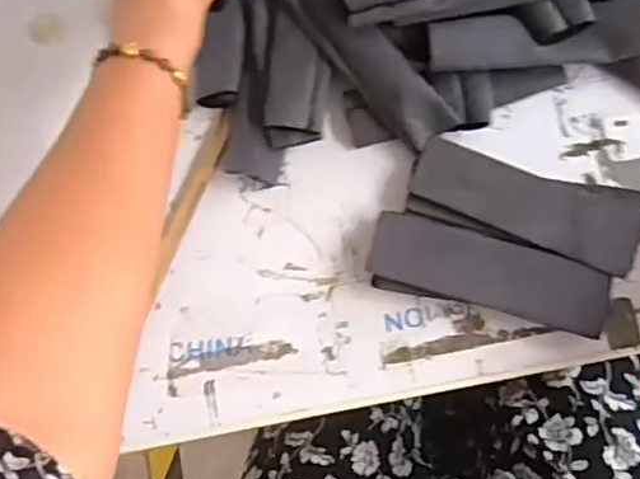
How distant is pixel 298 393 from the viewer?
0.466 m

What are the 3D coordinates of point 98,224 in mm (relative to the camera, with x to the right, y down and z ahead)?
(-99, -6, 329)

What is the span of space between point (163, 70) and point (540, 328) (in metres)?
0.278

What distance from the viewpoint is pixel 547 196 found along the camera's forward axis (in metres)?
0.463

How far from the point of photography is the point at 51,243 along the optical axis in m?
0.316

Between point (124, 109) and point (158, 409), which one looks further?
point (158, 409)

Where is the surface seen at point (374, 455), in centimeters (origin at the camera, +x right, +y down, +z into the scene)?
(4.2, 16.4, 53.7)

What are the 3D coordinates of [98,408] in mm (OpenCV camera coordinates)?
(-93, 72, 306)

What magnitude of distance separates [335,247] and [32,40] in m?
0.274

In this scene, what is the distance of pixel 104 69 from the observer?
37.2cm

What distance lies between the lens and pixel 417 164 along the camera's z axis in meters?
0.480

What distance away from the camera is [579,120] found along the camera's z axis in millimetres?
486

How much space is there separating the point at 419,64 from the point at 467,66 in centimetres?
3.3

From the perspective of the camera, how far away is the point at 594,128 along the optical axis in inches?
19.02

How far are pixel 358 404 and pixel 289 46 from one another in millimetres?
239

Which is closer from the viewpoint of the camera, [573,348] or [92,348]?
[92,348]

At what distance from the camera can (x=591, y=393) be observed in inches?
20.86

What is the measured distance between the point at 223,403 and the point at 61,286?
18.5cm

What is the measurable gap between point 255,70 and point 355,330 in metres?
0.186

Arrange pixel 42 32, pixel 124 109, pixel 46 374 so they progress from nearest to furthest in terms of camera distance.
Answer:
1. pixel 46 374
2. pixel 124 109
3. pixel 42 32

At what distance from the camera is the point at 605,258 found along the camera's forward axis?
45.0 cm

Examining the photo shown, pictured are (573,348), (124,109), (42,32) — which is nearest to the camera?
(124,109)

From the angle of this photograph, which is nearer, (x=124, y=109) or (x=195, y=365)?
(x=124, y=109)
